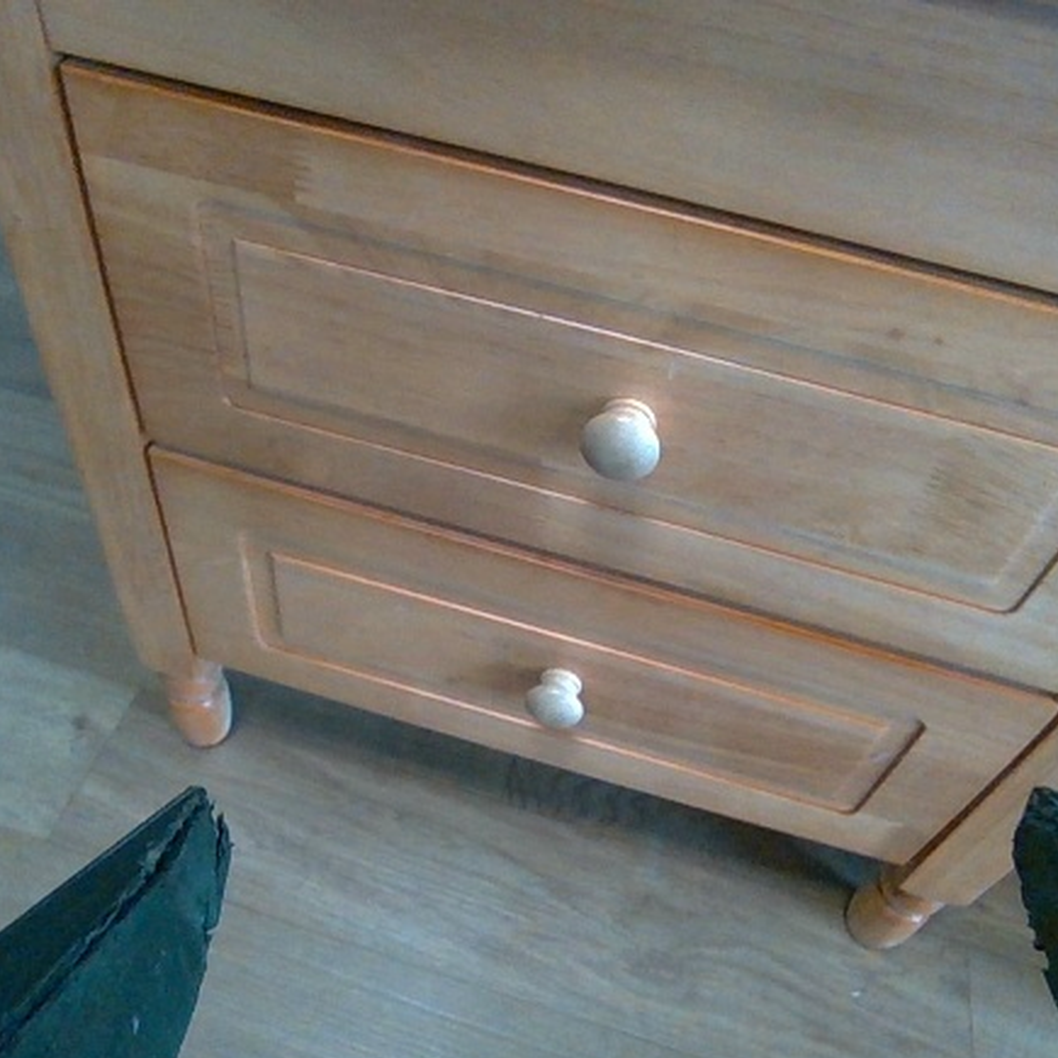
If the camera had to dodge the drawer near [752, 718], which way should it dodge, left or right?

left

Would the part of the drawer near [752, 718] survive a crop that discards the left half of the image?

yes

